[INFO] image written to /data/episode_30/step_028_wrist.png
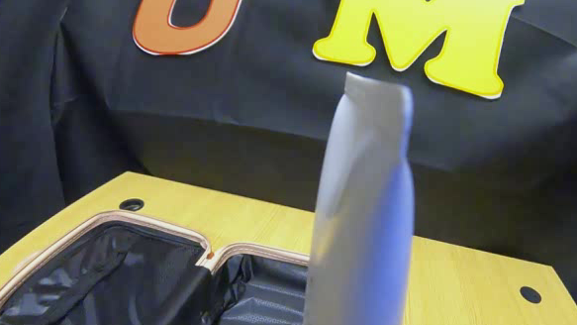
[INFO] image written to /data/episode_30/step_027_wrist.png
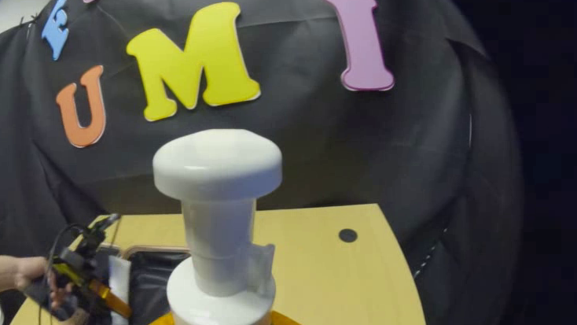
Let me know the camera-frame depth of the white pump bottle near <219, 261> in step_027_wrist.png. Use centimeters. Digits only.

6.8

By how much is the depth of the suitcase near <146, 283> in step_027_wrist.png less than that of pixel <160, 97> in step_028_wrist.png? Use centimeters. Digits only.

17.2

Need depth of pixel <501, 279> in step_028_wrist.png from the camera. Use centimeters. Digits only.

46.0

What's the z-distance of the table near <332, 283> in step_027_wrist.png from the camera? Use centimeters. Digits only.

49.2

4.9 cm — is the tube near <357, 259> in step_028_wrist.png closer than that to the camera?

no

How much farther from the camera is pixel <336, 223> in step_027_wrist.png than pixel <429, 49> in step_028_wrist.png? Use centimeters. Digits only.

22.9

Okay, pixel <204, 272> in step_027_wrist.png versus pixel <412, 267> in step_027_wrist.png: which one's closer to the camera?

pixel <204, 272> in step_027_wrist.png

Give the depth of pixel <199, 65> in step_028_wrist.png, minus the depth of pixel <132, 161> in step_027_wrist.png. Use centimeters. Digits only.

-18.4

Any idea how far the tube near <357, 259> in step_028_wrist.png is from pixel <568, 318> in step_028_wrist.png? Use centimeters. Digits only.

64.4

